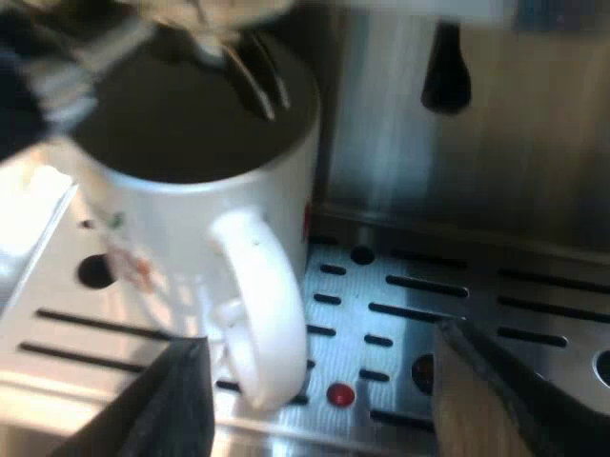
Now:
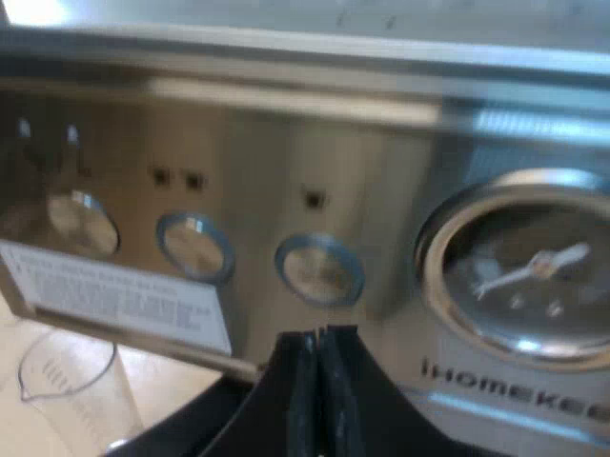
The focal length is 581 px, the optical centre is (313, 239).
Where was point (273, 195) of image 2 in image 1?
out of view
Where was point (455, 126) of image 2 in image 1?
out of view
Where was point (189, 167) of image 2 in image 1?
out of view
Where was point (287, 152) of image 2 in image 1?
out of view
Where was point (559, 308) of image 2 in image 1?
out of view
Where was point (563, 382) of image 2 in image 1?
out of view
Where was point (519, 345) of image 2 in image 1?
out of view
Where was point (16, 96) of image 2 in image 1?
out of view
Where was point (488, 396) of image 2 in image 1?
out of view
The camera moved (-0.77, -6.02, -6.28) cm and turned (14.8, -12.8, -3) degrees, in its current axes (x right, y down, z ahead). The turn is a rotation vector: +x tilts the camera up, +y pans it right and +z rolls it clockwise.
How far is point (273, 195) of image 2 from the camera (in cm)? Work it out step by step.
Match in image 1: out of view, so can't triangulate
Depth by eye ≈ 11.8 cm
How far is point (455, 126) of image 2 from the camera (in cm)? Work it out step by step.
Match in image 1: out of view, so can't triangulate
Depth by eye ≈ 9.6 cm
